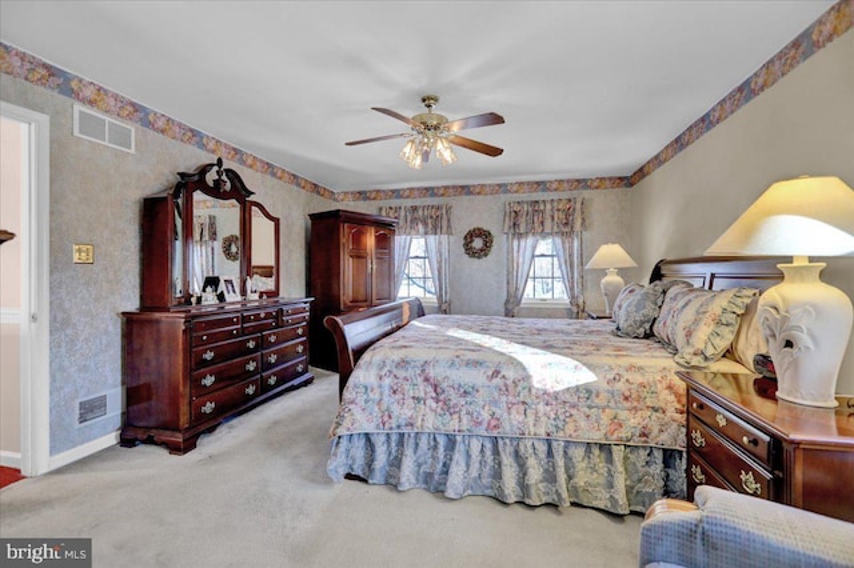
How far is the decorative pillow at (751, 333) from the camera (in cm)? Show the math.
Endpoints: (759, 295), (736, 360)
True size ≈ 35.9 cm
Apparent size = √((759 - 736)² + (360 - 295)²) = 69 px
Focal length ≈ 390 px
Distance = focal length · true size / apparent size = 390 · 35.9 / 69 = 202.9 cm
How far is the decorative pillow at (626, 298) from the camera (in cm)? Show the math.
Endpoints: (641, 284), (611, 320)
True size ≈ 40.0 cm
Apparent size = √((641 - 611)² + (320 - 284)²) = 47 px
Distance = focal length · true size / apparent size = 390 · 40.0 / 47 = 331.9 cm
